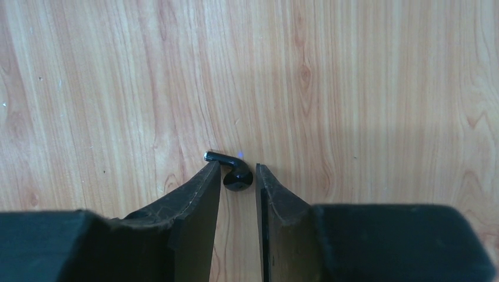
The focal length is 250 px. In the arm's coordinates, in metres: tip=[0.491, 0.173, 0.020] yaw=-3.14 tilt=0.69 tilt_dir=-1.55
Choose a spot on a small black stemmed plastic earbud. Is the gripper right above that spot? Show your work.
Small black stemmed plastic earbud: pixel (238, 179)
Spot straight below the gripper: (236, 170)
Gap right in the picture ≈ 0.001 m
Gap up in the picture ≈ -0.005 m
Picture right, in the arm's axes = (cos(yaw), sin(yaw)) = (cos(-3.14), sin(-3.14)) = (-1.000, -0.002)
Picture up, in the arm's axes = (-sin(yaw), cos(yaw)) = (0.002, -1.000)
Move = gap right · picture right + gap up · picture up = 0.001 · (-1.000, -0.002) + (-0.005) · (0.002, -1.000) = (-0.001, 0.005) m
Goal = tip + move = (0.491, 0.173) + (-0.001, 0.005) = (0.490, 0.178) m
Distance to move = √((-0.001)² + 0.005²) = 0.005 m
Lined up (within 0.02 m)? 0.005 < 0.02, so yes
